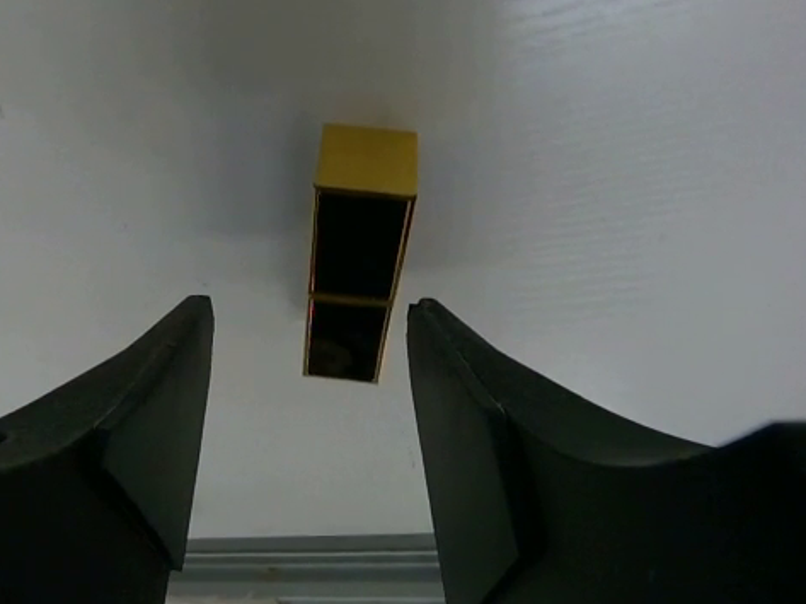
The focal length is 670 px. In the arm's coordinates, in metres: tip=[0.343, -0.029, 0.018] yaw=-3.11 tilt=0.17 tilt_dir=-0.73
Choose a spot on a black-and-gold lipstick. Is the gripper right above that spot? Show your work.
Black-and-gold lipstick: at (360, 253)
Going straight down, the gripper lands at: (316, 257)
Offset right in the picture ≈ 0.011 m
Offset up in the picture ≈ 0.003 m
Picture right, in the arm's axes = (cos(yaw), sin(yaw)) = (cos(-3.11), sin(-3.11)) = (-1.000, -0.032)
Picture up, in the arm's axes = (-sin(yaw), cos(yaw)) = (0.032, -1.000)
Move = offset right × picture right + offset up × picture up = 0.011 × (-1.000, -0.032) + 0.003 × (0.032, -1.000) = (-0.011, -0.003) m
Target = tip + move = (0.343, -0.029) + (-0.011, -0.003) = (0.332, -0.032) m
Length of the move = √((-0.011)² + (-0.003)²) = 0.011 m
Lined up (within 0.02 m)? 0.011 < 0.02, so yes
